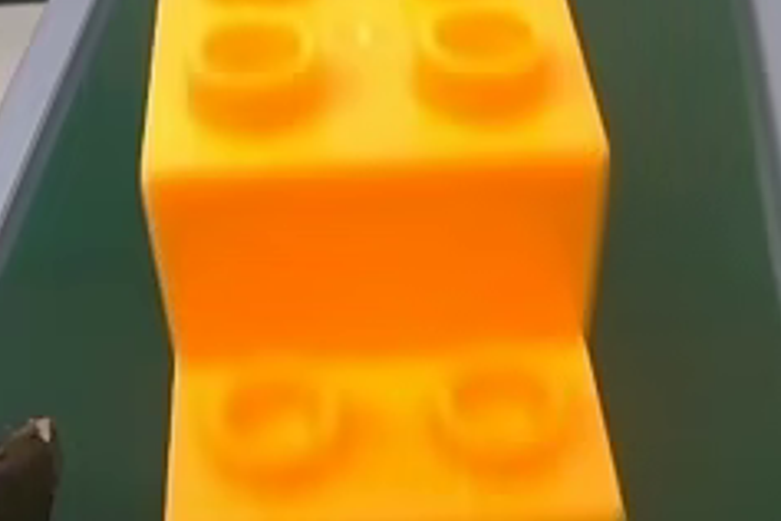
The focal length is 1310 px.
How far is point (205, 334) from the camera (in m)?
0.097
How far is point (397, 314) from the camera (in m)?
0.097
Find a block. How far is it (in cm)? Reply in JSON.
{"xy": [374, 222], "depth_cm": 9.2}
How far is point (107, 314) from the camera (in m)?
0.127
